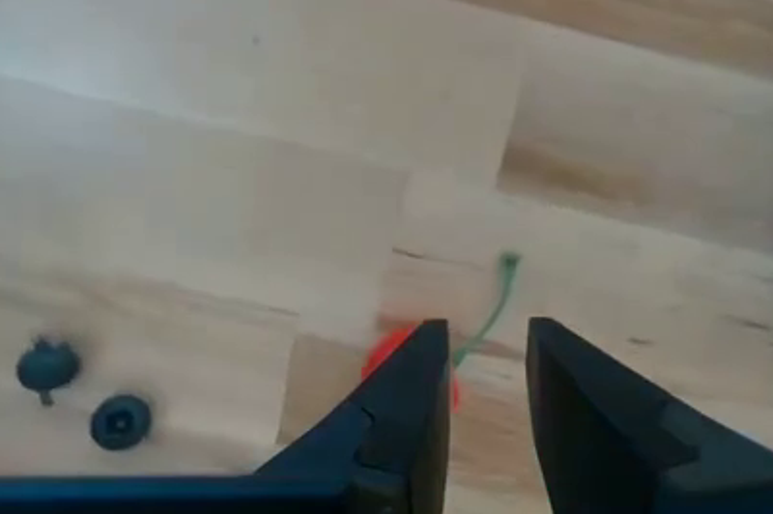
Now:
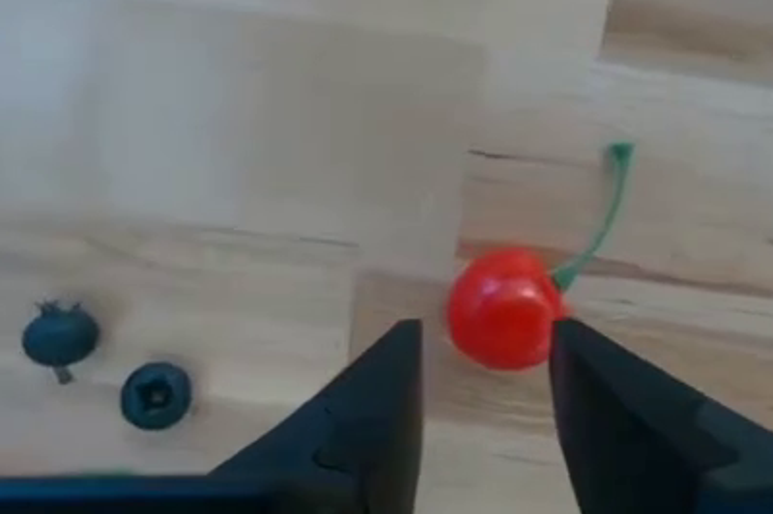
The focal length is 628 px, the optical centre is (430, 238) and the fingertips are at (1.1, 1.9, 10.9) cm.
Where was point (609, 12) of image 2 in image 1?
[505, 154]
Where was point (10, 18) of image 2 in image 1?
[36, 115]
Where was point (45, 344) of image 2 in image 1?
[34, 372]
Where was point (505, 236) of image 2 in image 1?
[414, 317]
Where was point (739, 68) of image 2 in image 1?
[605, 205]
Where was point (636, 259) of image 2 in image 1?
[517, 344]
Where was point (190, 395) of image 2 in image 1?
[149, 423]
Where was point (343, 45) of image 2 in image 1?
[296, 159]
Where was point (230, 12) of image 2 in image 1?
[212, 126]
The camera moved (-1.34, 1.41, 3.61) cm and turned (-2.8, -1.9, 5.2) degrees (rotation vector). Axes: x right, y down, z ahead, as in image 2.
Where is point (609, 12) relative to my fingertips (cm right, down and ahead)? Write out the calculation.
Same point in image 1: (505, 154)
Lens distortion: small
With the camera's turn undone = (505, 154) rotated by (2.8, 1.9, -5.2) degrees = (517, 115)
Shift in y = 115 - 12 = 103 px
Pixels from centre = 115 - 238 = -123 px
Depth = (focal length * move down - pixels from centre * move ahead) / shift = (628 * 1.41 - (-123) * 3.61) / 103 = (885.48 - (-444.03)) / 103 = 1329.51 / 103 = 12.9 cm
Right of the camera = (x - centre x) * depth / focal length = (609 - 430) * 12.9 / 628 = 3.7 cm
Down from the camera = (y - centre y) * depth / focal length = (12 - 238) * 12.9 / 628 = -4.6 cm
Offset = (right, down, depth) - fingertips = (3.7, -4.6, 12.9) - (1.1, 1.9, 10.9) = (2.6, -6.5, 2.0) cm
Is that point where the fingertips would close? no
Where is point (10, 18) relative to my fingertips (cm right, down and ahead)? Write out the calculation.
Same point in image 1: (36, 115)
Lens distortion: small
With the camera's turn undone = (36, 115) rotated by (2.8, 1.9, -5.2) degrees = (50, 121)
Shift in y = 121 - 18 = 103 px
Pixels from centre = 121 - 238 = -117 px
Depth = (focal length * move down - pixels from centre * move ahead) / shift = (628 * 1.41 - (-117) * 3.61) / 103 = (885.48 - (-422.37)) / 103 = 1307.85 / 103 = 12.7 cm
Right of the camera = (x - centre x) * depth / focal length = (10 - 430) * 12.7 / 628 = -8.5 cm
Down from the camera = (y - centre y) * depth / focal length = (18 - 238) * 12.7 / 628 = -4.4 cm
Offset = (right, down, depth) - fingertips = (-8.5, -4.4, 12.7) - (1.1, 1.9, 10.9) = (-9.6, -6.3, 1.8) cm
Is that point where the fingertips would close? no
